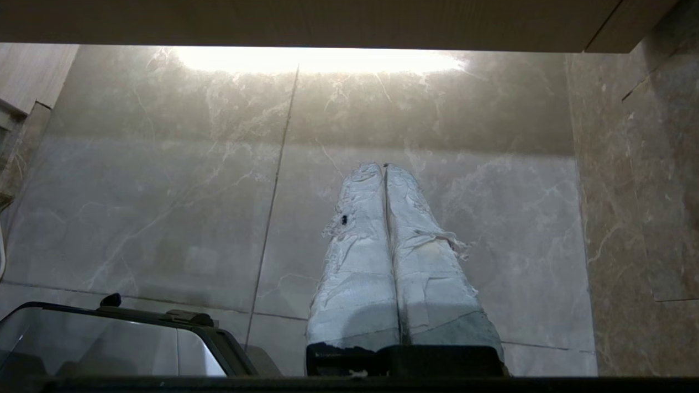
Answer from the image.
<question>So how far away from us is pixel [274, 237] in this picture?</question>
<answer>around 64.2 centimeters</answer>
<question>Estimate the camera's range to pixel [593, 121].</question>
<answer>around 59.4 centimeters</answer>
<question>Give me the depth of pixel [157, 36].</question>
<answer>around 55.5 centimeters</answer>
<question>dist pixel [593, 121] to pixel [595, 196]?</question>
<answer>around 12.7 centimeters</answer>
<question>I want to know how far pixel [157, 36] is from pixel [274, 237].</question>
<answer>around 36.8 centimeters</answer>
